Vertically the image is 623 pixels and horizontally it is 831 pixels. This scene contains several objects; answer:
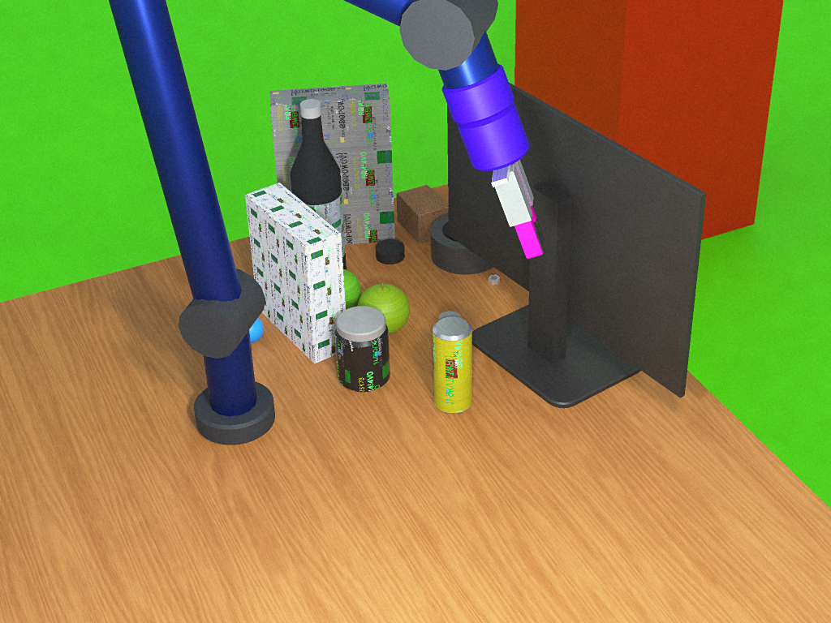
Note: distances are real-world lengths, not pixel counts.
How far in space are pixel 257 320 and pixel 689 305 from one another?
2.167ft

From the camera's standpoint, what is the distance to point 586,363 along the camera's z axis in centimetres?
209.9

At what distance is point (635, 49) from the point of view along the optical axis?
3341 millimetres

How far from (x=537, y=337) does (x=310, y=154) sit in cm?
43.3

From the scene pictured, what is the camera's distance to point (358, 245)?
2.384m

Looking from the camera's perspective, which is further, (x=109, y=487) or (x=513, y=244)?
(x=513, y=244)

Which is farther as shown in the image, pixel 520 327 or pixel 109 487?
pixel 520 327

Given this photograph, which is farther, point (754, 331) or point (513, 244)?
point (754, 331)

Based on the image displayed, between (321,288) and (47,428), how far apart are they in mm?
427

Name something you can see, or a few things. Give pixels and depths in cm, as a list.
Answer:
- monitor (588,261): 197.8 cm
- jar (362,349): 202.1 cm

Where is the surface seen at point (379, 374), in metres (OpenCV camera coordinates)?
(-0.051, 0.089, 2.057)

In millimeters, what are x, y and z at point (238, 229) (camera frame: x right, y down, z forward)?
(-469, -216, 3865)

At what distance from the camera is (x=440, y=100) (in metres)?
4.433

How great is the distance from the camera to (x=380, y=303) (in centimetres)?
213.7

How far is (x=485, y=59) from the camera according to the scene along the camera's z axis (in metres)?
1.581

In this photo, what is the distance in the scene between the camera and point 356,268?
233.0 cm

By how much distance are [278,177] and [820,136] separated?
2.364 meters

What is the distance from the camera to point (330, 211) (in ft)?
7.270
